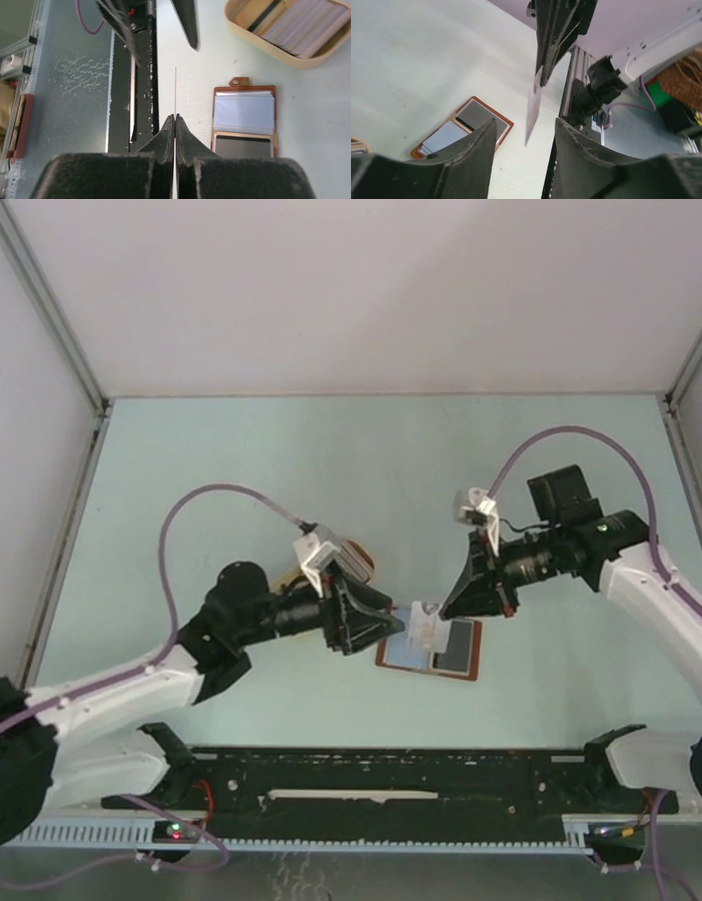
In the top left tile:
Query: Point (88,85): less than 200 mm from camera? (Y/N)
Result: N
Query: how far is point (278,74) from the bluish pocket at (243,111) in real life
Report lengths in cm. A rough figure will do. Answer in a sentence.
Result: The direct distance between the bluish pocket at (243,111) and point (278,74) works out to 9 cm.
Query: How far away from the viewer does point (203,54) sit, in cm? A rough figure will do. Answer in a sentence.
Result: The depth of point (203,54) is 37 cm.
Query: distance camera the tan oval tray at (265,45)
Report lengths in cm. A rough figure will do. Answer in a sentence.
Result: Relative to the camera, the tan oval tray at (265,45) sits at a depth of 29 cm.
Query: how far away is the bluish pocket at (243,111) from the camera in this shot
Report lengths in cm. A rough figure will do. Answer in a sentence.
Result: The bluish pocket at (243,111) sits 30 cm from the camera.
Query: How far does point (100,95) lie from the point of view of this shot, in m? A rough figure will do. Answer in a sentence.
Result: In camera coordinates, point (100,95) has a depth of 0.46 m.
